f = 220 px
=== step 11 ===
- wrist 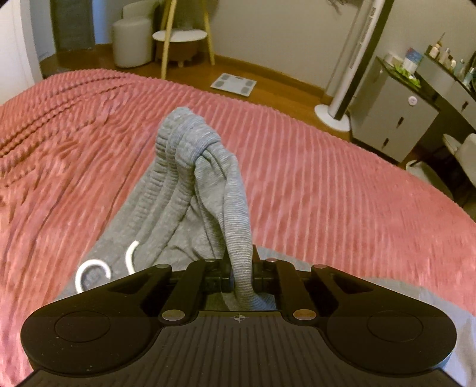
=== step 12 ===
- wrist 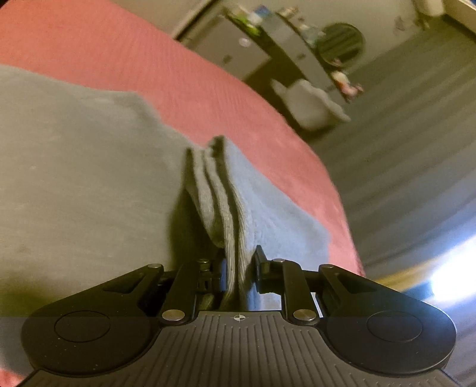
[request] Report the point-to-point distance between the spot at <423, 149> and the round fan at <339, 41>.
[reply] 114.9 cm
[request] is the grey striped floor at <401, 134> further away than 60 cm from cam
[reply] Yes
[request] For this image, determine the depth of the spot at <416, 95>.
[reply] 117.9 cm
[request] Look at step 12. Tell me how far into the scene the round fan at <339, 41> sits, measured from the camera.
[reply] 144.4 cm
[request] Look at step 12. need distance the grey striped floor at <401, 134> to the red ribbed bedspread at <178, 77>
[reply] 156.9 cm
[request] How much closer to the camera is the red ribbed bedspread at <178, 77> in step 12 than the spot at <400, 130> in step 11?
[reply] 73.1 cm
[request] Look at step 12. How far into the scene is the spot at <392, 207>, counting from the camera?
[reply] 119.4 cm
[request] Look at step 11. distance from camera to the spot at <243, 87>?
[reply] 145.4 cm
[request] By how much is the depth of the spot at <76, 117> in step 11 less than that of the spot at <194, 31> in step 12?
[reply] 87.5 cm
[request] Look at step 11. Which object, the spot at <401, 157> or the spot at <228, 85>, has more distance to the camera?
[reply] The spot at <228, 85>
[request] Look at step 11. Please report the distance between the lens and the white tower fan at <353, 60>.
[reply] 105.4 cm
